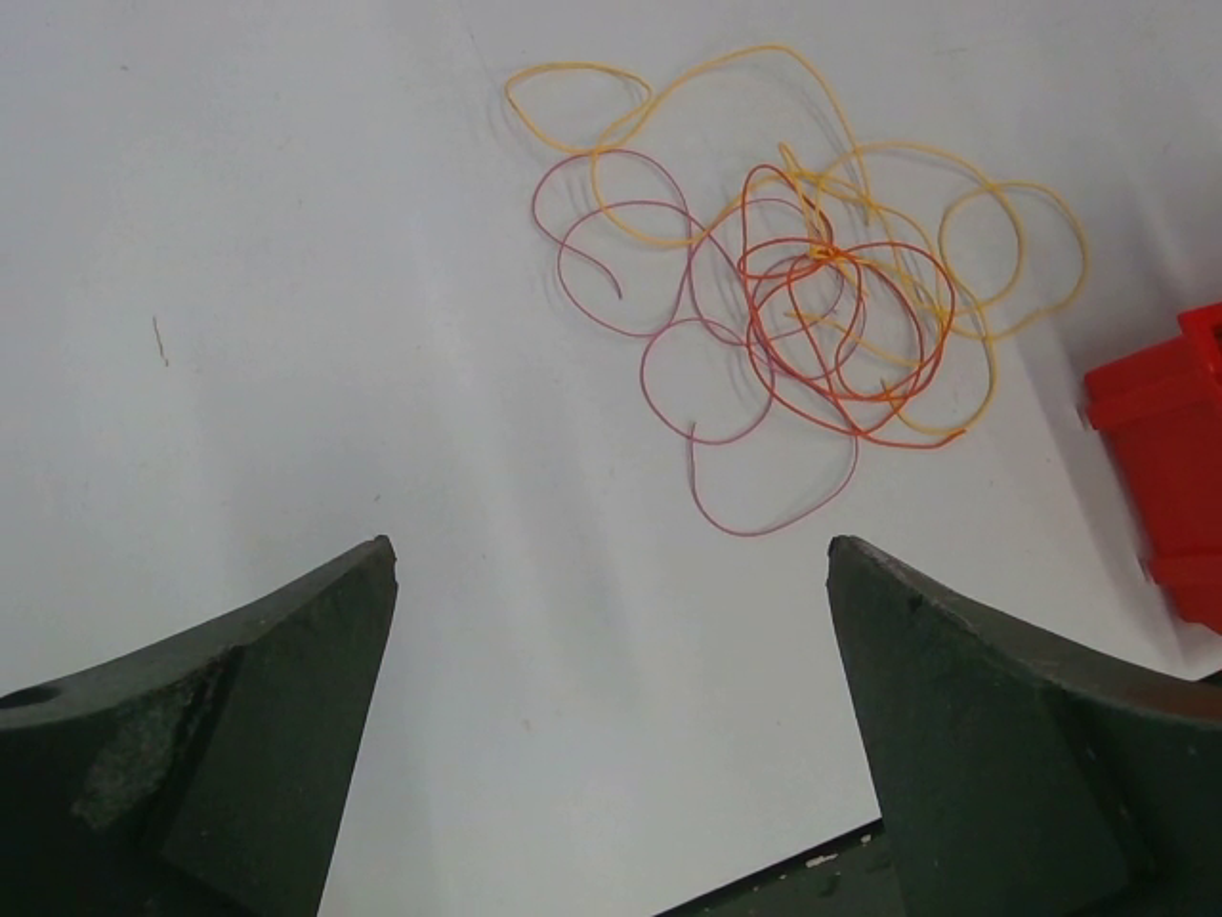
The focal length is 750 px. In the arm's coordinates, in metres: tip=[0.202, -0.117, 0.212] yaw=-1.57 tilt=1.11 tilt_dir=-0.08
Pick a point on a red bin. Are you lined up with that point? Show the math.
Red bin: at (1156, 400)
Going straight down, the gripper lands at: (542, 600)
Offset right in the picture: about 0.307 m
Offset up in the picture: about 0.098 m
Picture right, in the arm's axes = (cos(yaw), sin(yaw)) = (cos(-1.57), sin(-1.57)) = (0.001, -1.000)
Picture up, in the arm's axes = (-sin(yaw), cos(yaw)) = (1.000, 0.001)
Move = offset right * picture right + offset up * picture up = 0.307 * (0.001, -1.000) + 0.098 * (1.000, 0.001) = (0.098, -0.307) m
New position = tip + move = (0.202, -0.117) + (0.098, -0.307) = (0.300, -0.424) m
Distance to move = sqrt(0.098^2 + (-0.307)^2) = 0.322 m
Lined up (within 0.02 m)? 0.322 >= 0.02, so no
